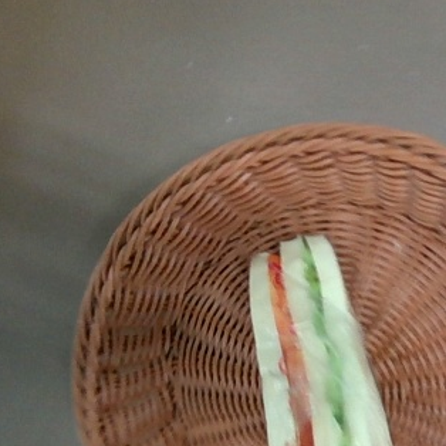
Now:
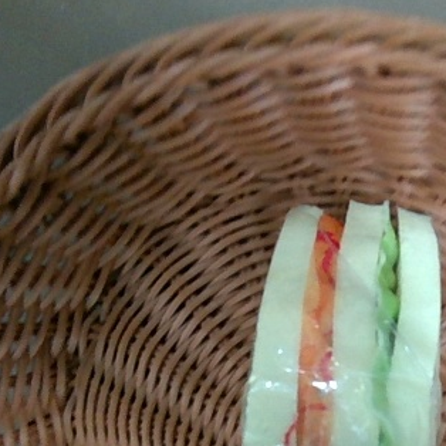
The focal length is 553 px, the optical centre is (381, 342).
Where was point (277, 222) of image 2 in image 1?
[249, 260]
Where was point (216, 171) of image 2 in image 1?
[204, 246]
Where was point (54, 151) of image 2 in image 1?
[121, 270]
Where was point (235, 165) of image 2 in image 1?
[212, 239]
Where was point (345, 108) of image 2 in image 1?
[254, 186]
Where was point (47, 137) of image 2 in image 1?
[116, 264]
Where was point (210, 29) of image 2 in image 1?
[172, 179]
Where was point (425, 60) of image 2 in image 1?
[279, 149]
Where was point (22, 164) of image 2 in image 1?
[109, 283]
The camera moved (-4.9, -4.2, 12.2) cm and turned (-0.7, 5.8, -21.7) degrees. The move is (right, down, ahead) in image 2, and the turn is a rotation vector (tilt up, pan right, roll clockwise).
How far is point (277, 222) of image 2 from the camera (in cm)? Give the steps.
Same point in image 1: (249, 260)
Lens distortion: small
Without the rotation = (249, 260) rotated by (0.7, -5.8, 21.7) degrees = (232, 196)
Shift in x = 232 − 277 = -45 px
Pixels from centre = 232 − 381 = -149 px
Depth = (focal length × move right − pixels from centre × move ahead) ÷ shift = (553 × (-4.9) − (-149) × 12.2) ÷ (-45) = (-2709.7 − (-1817.8)) ÷ (-45) = -891.9 ÷ (-45) = 19.8 cm
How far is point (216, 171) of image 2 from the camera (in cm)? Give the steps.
Same point in image 1: (204, 246)
Lens distortion: small
Without the rotation = (204, 246) rotated by (0.7, -5.8, 21.7) degrees = (193, 164)
Shift in x = 193 − 216 = -23 px
Pixels from centre = 193 − 381 = -188 px
Depth = (focal length × move right − pixels from centre × move ahead) ÷ shift = (553 × (-4.9) − (-188) × 12.2) ÷ (-23) = (-2709.7 − (-2293.6)) ÷ (-23) = -416.1 ÷ (-23) = 18.1 cm
